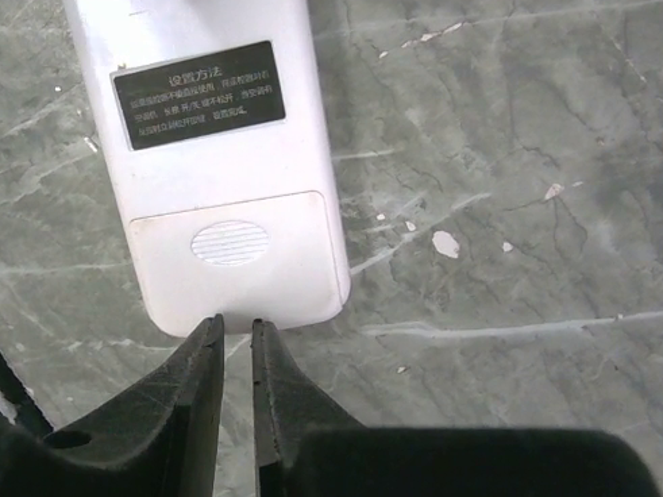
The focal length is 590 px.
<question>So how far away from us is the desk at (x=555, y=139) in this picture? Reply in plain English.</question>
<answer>The depth is 0.150 m.</answer>
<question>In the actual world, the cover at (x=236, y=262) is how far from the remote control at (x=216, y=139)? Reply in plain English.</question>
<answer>Approximately 0.030 m.</answer>
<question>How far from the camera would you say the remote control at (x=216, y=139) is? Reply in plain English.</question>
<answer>0.132 m.</answer>
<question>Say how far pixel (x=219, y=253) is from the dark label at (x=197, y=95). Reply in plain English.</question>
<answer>My estimate is 0.038 m.</answer>
